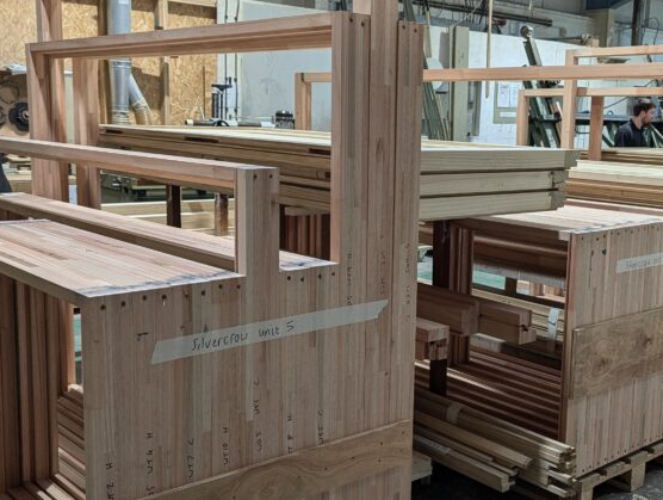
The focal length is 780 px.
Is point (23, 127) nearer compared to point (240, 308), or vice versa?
point (240, 308)

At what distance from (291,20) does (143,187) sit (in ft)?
20.0

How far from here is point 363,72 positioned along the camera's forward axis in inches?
91.6

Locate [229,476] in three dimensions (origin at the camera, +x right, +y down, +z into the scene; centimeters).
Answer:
(-29, 65, 232)

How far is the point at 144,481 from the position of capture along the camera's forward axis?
2.19 m

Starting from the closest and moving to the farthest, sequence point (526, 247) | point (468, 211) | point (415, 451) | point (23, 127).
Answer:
1. point (468, 211)
2. point (415, 451)
3. point (526, 247)
4. point (23, 127)

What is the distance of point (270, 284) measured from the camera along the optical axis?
2298 millimetres

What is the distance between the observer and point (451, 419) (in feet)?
12.4

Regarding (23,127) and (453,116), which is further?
(453,116)

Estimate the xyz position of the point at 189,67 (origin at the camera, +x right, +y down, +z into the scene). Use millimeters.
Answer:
(-1643, -2143, 9436)

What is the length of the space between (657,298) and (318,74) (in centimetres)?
273

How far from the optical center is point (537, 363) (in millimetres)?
4857

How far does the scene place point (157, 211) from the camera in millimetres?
7131

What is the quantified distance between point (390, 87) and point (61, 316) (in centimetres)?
207

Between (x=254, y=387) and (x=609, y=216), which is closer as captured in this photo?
(x=254, y=387)

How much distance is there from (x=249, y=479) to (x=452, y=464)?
1429mm

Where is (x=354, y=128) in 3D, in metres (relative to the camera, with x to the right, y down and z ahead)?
(0.07, -0.37, 2.36)

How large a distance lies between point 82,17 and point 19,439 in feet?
21.0

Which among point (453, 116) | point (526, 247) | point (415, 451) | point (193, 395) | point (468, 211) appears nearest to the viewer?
point (193, 395)

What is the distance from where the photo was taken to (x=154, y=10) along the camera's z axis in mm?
8946

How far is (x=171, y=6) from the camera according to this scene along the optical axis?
9083 millimetres

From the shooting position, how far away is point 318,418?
251cm

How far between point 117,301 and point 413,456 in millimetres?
1658
